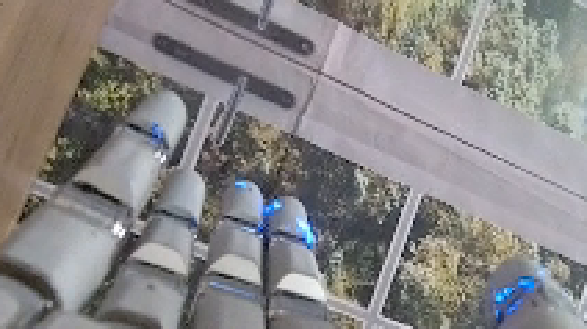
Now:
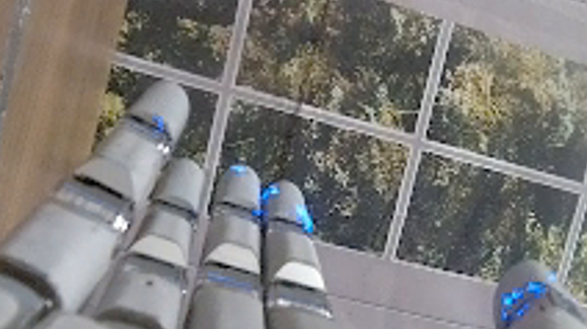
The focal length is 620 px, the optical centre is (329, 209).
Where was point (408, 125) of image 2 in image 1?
[362, 298]
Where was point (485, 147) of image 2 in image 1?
out of view
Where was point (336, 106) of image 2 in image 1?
hidden
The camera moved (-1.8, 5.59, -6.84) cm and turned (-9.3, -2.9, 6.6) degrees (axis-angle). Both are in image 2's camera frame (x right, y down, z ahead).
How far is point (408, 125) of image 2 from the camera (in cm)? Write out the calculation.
In image 1: (362, 298)
Lens distortion: small, but non-square pixels can throw off triangulation
Estimated depth ≈ 62.5 cm
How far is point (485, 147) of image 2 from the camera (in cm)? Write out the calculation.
In image 1: out of view, so can't triangulate
Estimated depth ≈ 64.3 cm
